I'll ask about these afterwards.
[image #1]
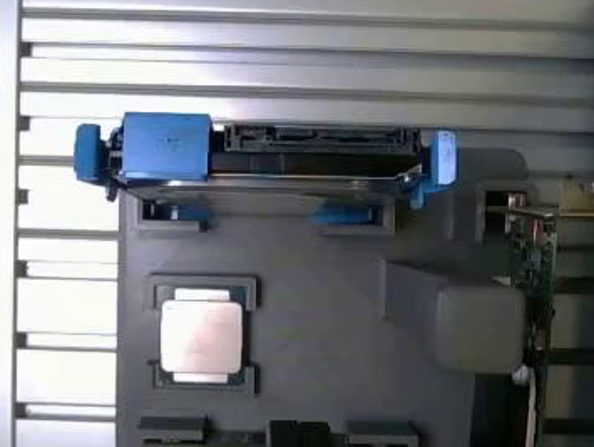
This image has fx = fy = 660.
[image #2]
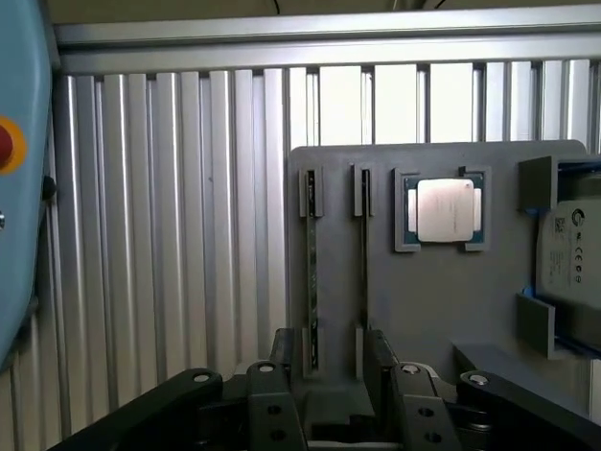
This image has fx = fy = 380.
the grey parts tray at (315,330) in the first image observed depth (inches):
13.9
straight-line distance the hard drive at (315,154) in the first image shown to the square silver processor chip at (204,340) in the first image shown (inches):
6.4
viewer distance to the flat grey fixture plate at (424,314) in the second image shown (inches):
10.7
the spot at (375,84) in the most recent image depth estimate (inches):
10.9
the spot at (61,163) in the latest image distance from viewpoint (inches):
11.5
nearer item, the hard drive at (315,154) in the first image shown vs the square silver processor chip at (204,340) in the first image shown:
hard drive
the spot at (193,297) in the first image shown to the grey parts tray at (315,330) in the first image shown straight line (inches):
2.7
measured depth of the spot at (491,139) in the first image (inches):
14.5
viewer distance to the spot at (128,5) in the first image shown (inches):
14.1
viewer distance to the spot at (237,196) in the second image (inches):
11.3
